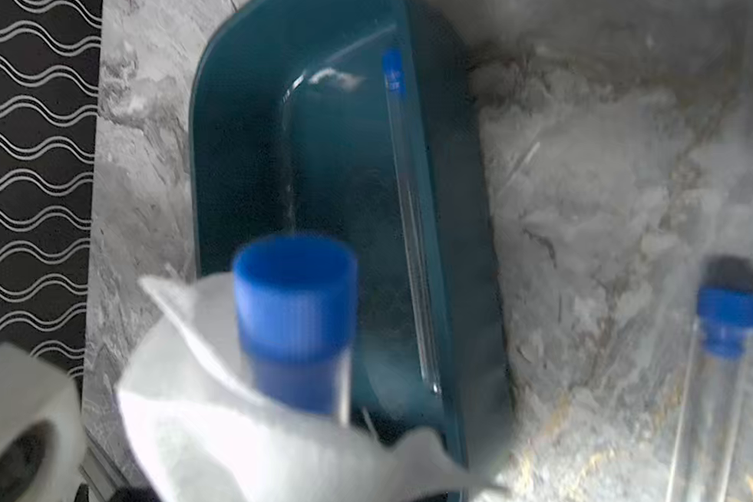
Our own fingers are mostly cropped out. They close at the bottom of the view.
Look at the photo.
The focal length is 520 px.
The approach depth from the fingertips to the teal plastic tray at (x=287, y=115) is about 0.258 metres.
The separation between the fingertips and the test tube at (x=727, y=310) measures 0.150 metres.
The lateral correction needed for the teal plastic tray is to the left.
